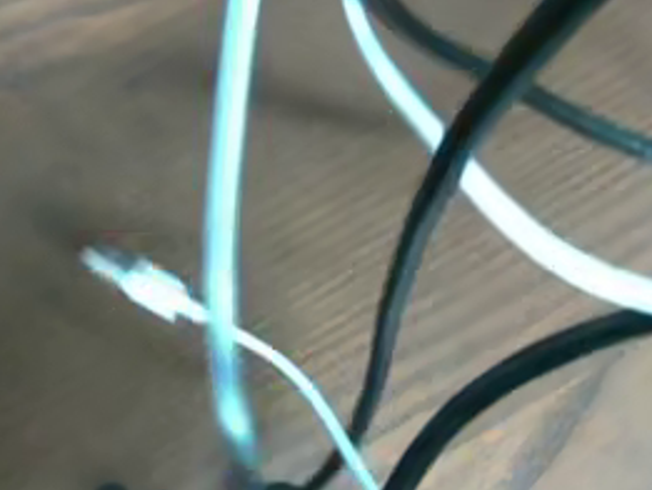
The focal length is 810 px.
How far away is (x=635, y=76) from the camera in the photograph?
31.3 cm

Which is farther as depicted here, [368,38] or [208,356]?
[368,38]

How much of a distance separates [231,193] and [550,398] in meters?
0.12

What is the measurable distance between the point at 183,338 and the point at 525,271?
113 mm

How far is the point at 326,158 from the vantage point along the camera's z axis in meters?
0.28

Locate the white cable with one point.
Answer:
(231, 166)

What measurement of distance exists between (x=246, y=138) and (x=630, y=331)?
5.44 inches

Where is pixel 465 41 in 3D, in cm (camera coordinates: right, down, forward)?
(4.9, -7.4, 30.6)

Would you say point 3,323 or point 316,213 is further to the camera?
point 316,213

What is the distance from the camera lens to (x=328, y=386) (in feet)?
0.82

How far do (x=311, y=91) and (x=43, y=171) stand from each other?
9.6 centimetres

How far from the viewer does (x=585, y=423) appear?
0.26m

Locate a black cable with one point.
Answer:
(493,88)

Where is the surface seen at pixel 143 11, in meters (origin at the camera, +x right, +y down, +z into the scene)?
(-0.066, -0.084, 0.286)

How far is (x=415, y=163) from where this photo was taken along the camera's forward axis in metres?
0.28

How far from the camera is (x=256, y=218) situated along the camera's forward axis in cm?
26.4

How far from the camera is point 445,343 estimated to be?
26.2cm

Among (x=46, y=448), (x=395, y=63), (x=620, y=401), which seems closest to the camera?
(x=46, y=448)

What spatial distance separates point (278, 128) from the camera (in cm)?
27.8
